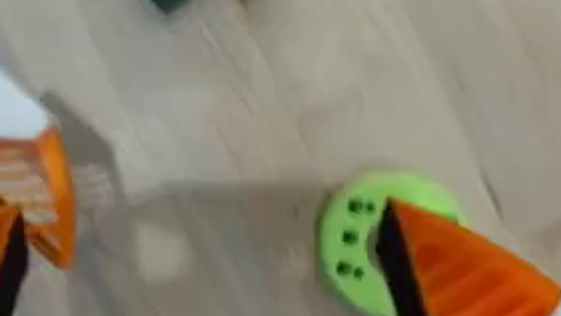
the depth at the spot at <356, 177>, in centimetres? 46.2 cm
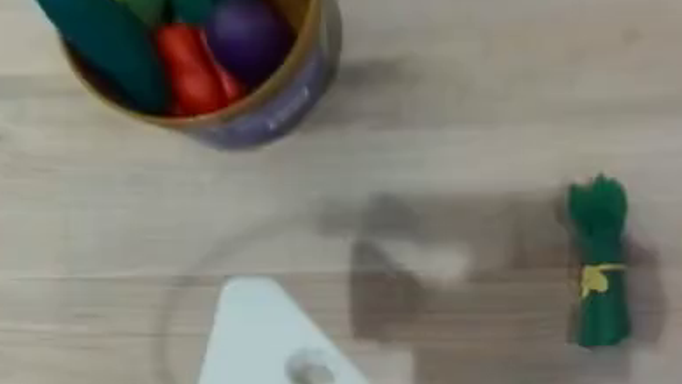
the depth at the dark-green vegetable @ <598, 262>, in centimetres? 37.5 cm
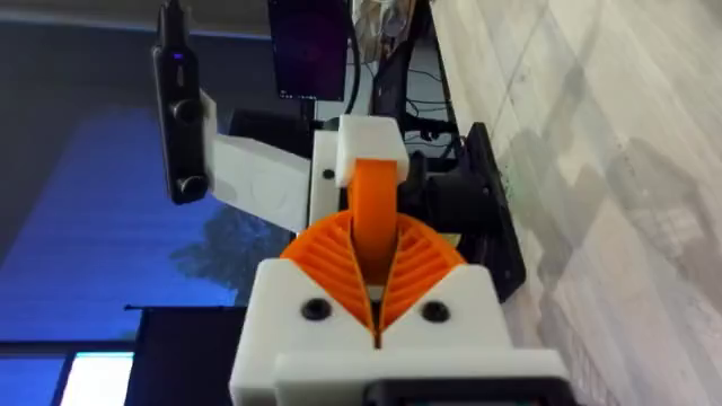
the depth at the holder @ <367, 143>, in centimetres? 20.9 cm
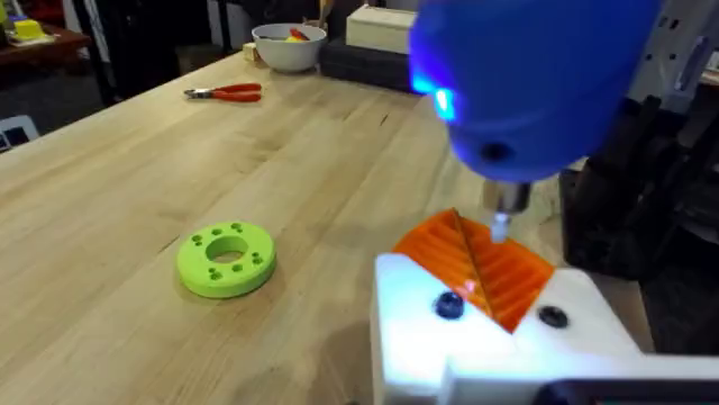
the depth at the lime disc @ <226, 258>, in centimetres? 39.5 cm
